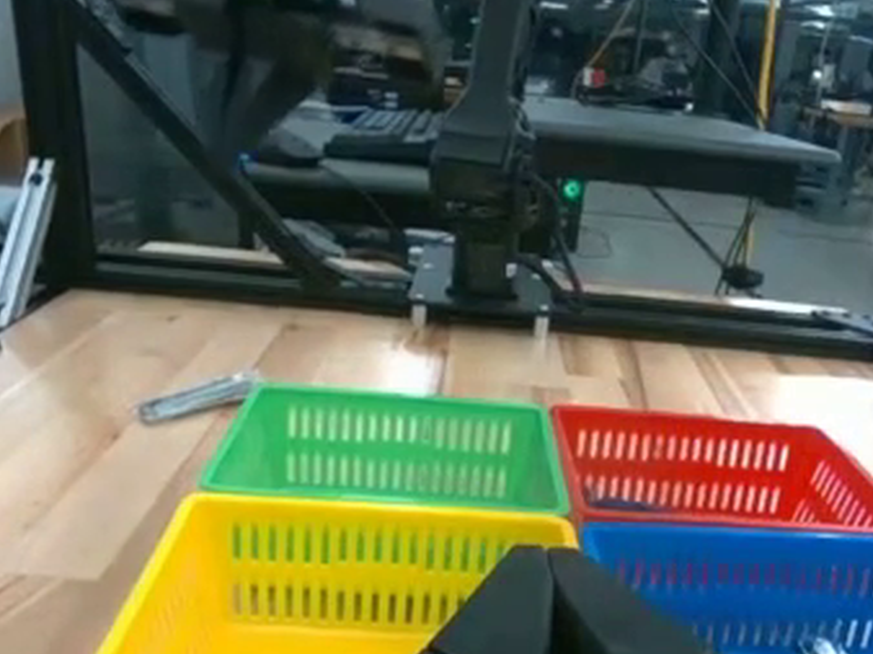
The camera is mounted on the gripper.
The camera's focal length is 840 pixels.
### Which half of the photo, left or right, would you crop off to keep the part of the blue tray located at (763,588)?
left

### Sliding the yellow tray located at (298,593) straight sideways out of the frame, which way is the longer trip, right or left?
right

